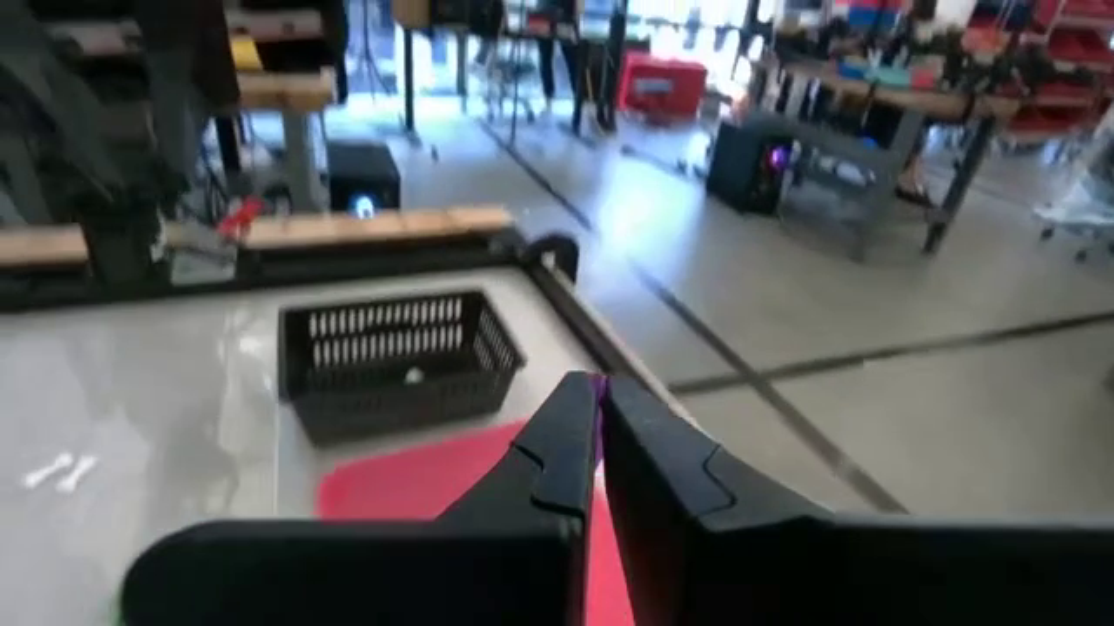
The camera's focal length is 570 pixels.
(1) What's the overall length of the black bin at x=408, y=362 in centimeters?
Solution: about 15.5 cm
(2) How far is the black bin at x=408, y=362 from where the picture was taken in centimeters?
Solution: about 45.0 cm
